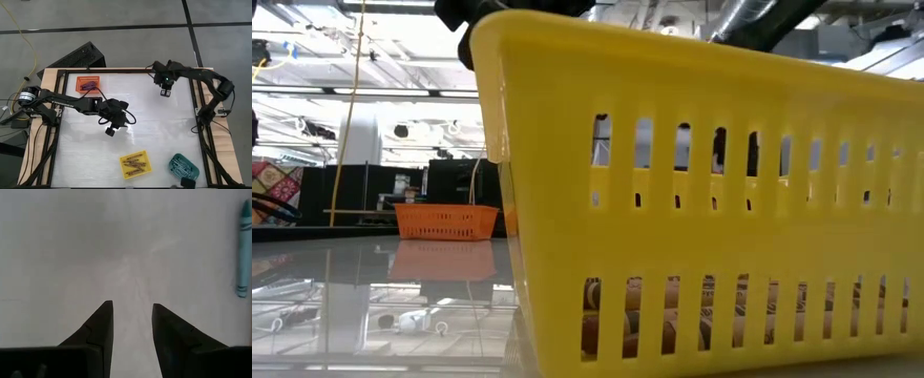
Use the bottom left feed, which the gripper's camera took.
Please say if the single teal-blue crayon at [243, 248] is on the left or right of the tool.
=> right
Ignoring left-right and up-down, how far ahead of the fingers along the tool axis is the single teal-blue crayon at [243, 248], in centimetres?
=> ~7.6 centimetres
